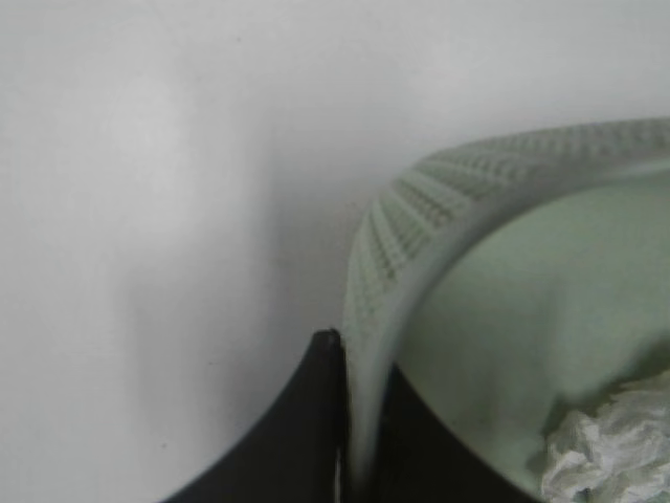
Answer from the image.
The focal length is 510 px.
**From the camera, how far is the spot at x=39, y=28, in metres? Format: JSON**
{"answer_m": 0.167}

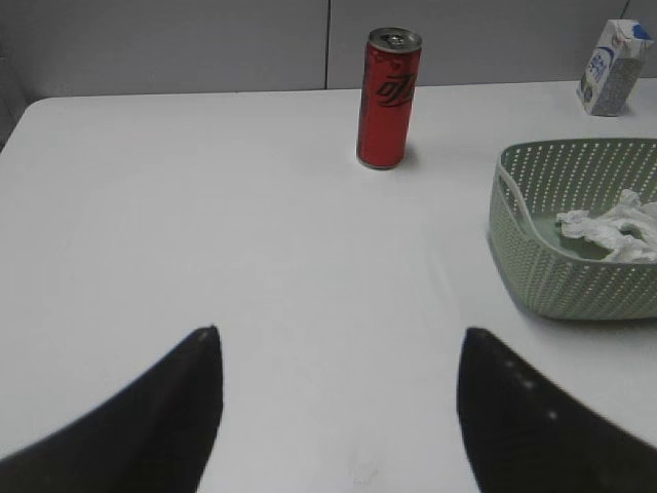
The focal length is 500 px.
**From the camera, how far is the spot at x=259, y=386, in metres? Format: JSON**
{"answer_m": 0.380}

